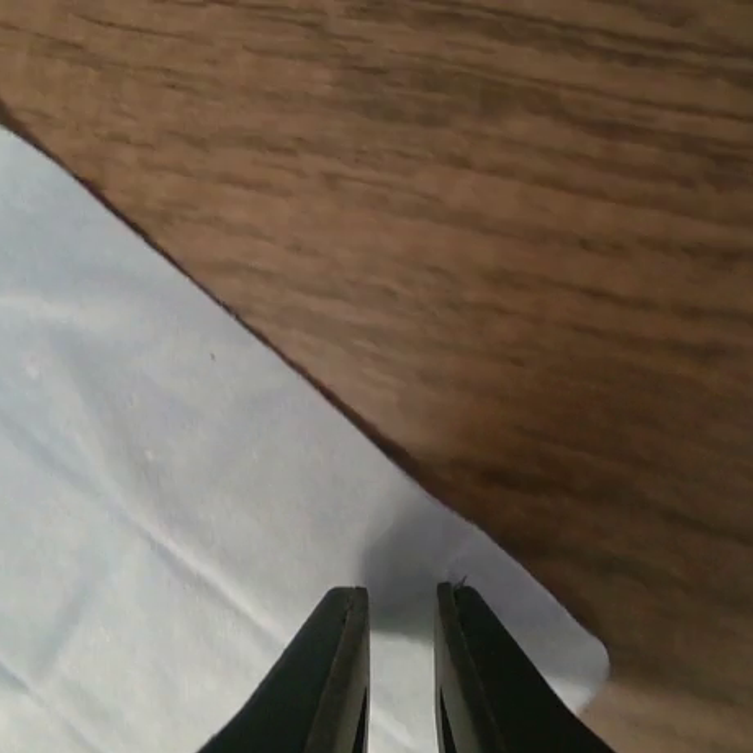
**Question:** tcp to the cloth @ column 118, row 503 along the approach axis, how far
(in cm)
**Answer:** Close to 1.7 centimeters.

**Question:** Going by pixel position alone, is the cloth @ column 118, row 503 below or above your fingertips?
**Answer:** In the photo, the cloth @ column 118, row 503 is above the fingertips.

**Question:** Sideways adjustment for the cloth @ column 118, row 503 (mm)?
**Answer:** Around 47 millimeters left.

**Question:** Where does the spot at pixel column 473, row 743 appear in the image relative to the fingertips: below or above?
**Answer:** In the image, the spot at pixel column 473, row 743 is below the fingertips.

